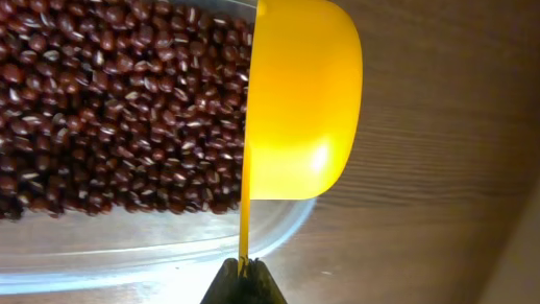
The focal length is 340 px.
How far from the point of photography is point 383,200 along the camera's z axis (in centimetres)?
29.4

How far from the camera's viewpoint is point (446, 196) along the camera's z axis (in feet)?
1.099

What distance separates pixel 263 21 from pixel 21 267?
0.188m

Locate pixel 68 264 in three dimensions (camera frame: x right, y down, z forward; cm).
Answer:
(-11.8, 6.6, 18.9)

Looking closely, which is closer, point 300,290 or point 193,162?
point 193,162

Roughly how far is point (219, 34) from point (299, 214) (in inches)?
6.14

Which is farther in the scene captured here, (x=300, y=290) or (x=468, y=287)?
(x=468, y=287)

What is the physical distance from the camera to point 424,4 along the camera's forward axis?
24.1 centimetres

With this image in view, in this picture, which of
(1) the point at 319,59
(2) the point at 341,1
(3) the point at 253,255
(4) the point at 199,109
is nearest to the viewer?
(1) the point at 319,59

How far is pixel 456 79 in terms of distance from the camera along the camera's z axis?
28.3 centimetres

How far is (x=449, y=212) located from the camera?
0.348 metres

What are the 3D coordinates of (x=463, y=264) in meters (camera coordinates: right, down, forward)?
(0.220, 0.129, 0.400)

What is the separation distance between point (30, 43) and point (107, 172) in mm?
58

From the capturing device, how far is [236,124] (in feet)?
0.522

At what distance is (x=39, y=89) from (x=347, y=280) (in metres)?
0.284

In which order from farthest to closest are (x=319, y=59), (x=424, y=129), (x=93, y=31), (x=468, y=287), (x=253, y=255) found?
(x=468, y=287), (x=424, y=129), (x=253, y=255), (x=93, y=31), (x=319, y=59)

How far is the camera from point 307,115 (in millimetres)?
97

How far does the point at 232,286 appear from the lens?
75 millimetres

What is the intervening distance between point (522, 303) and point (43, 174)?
20.57 inches

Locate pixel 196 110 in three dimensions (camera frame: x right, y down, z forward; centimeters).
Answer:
(-3.3, -1.9, 14.9)

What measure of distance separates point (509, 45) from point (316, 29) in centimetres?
28.0

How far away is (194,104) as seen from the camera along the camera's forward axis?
5.85 inches

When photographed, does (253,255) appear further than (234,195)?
Yes
